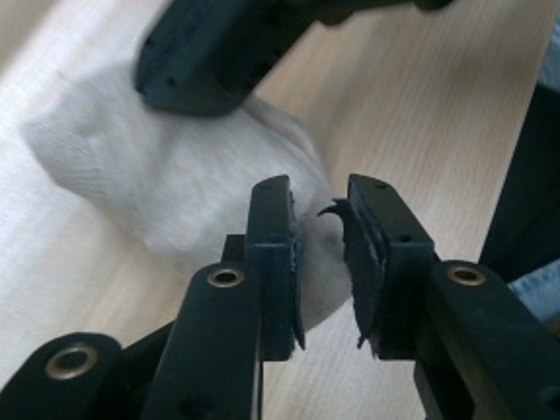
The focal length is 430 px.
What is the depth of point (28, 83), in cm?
14.0
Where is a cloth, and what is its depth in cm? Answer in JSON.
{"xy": [162, 167], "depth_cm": 10.9}
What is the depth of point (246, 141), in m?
0.111
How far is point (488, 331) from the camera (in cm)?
6.1
